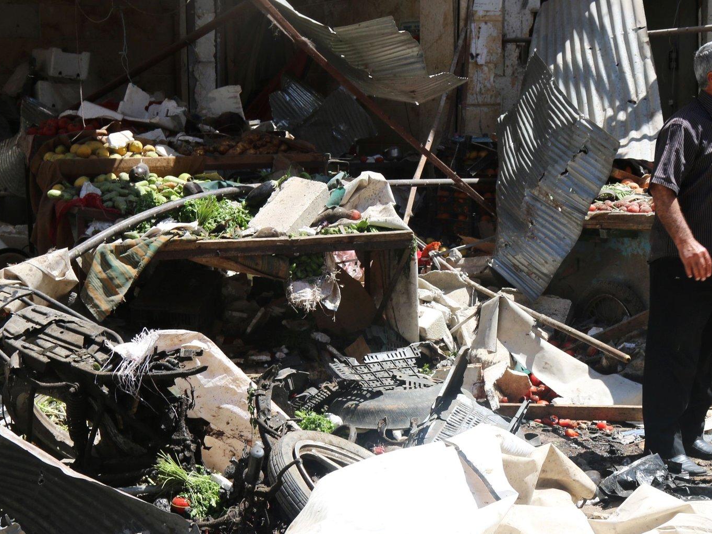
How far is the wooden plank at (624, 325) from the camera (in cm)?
663.3
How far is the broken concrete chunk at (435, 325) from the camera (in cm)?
637.1
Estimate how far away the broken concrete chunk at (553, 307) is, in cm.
726.2
